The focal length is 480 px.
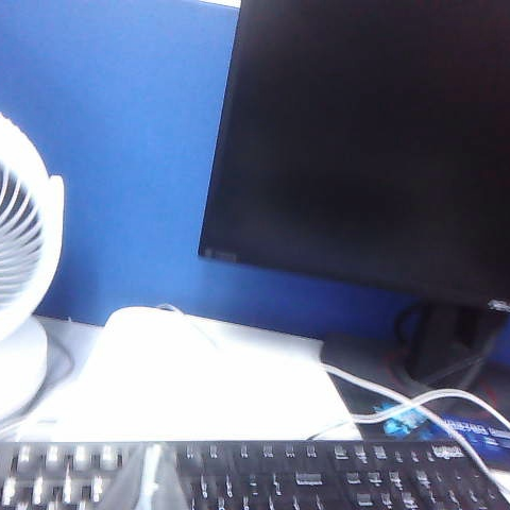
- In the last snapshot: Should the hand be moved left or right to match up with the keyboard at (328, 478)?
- Right
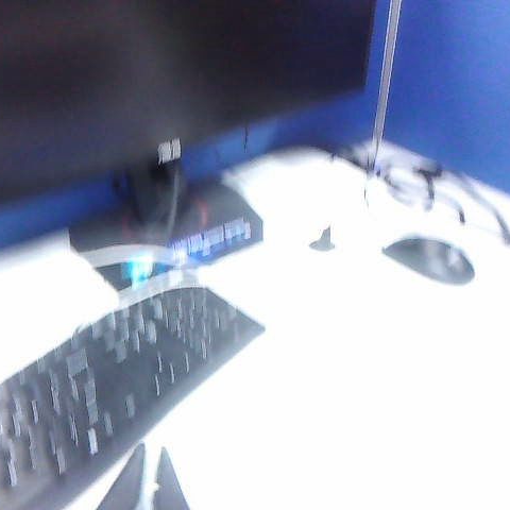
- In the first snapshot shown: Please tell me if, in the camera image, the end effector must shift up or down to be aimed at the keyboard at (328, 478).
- Down
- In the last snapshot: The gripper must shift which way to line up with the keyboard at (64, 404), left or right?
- Left
